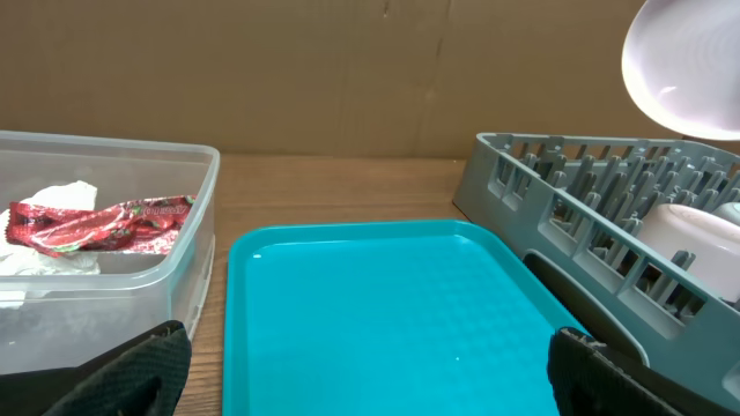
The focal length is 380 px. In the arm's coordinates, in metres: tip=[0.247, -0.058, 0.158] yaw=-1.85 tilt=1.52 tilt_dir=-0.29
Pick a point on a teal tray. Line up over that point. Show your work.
Teal tray: pixel (394, 319)
Going straight down, the gripper lands: below the image
Gap right in the image ≈ 0.048 m
Gap up in the image ≈ 0.176 m
Image right, in the arm's axes = (cos(yaw), sin(yaw)) = (cos(-1.85), sin(-1.85)) = (-0.276, -0.961)
Image up, in the arm's axes = (-sin(yaw), cos(yaw)) = (0.961, -0.276)
Move = gap right × image right + gap up × image up = 0.048 × (-0.276, -0.961) + 0.176 × (0.961, -0.276) = (0.156, -0.095) m
Goal = tip + move = (0.247, -0.058) + (0.156, -0.095) = (0.403, -0.153) m
Distance to move = √(0.156² + (-0.095)²) = 0.183 m
Lined up before the move (within 0.02 m)? 0.183 ≥ 0.02, so no
